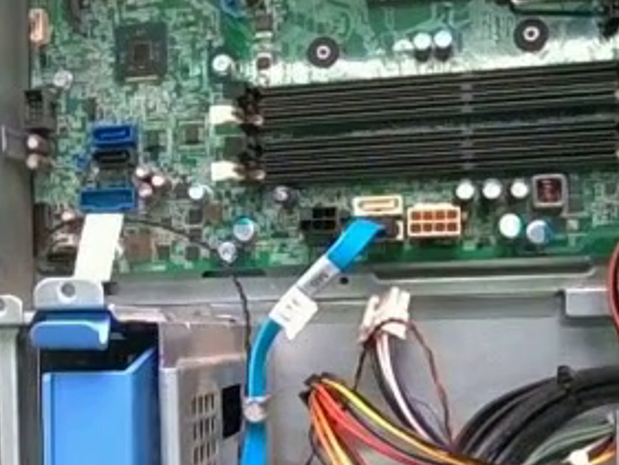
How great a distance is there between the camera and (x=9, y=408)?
20.0 centimetres

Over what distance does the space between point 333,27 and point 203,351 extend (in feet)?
0.508

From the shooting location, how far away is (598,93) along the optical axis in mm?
318

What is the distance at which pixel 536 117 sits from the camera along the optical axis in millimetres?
324

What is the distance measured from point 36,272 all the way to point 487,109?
18.7 cm

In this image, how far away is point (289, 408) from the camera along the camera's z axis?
13.21 inches

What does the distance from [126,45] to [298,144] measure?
0.269ft

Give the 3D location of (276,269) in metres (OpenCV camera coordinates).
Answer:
(-0.013, 0.015, 0.336)

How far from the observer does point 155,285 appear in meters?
0.344

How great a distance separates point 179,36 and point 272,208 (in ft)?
0.255

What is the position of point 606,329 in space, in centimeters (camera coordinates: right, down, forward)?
(10.8, 3.6, 32.6)

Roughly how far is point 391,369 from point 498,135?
0.300 ft

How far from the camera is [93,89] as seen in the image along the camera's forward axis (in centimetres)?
35.2

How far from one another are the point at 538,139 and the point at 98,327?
188 millimetres

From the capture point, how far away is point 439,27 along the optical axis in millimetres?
335

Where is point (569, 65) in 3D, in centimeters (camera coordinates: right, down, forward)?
(9.0, -5.8, 32.2)

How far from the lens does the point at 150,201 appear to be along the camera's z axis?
34.3cm

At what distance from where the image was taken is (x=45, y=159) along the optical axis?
0.346 metres
